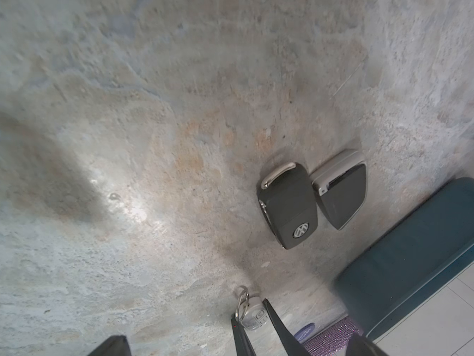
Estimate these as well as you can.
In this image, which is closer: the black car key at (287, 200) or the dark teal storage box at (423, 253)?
black car key

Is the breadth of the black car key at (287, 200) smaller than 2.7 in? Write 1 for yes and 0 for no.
1

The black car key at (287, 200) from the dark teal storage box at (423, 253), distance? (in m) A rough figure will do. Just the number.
0.22

